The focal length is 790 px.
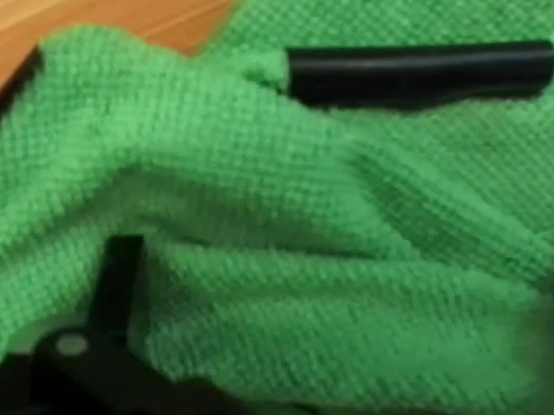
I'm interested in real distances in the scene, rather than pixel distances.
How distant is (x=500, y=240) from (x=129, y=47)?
0.079 m

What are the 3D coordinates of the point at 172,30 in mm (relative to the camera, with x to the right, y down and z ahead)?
(-21, -36, 160)

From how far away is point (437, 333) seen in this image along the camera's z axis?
15.6 centimetres

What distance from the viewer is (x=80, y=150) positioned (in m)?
0.146

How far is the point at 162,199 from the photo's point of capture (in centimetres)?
14.9

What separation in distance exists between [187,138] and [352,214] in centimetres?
3.4

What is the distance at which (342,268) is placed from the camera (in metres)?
0.152

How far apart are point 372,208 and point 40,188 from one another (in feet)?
0.208

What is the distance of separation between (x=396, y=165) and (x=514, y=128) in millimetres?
25

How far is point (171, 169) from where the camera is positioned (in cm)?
14.2

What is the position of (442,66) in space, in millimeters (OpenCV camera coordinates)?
(30, -26, 148)

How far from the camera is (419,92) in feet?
0.493

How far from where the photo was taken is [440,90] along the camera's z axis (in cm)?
15.0

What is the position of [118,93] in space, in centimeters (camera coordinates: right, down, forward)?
(-2.9, -2.1, 14.5)

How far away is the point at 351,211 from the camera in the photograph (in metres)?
0.149

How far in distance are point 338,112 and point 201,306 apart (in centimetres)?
4.6

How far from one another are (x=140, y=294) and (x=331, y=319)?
1.49 inches

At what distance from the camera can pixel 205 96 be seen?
14.2cm
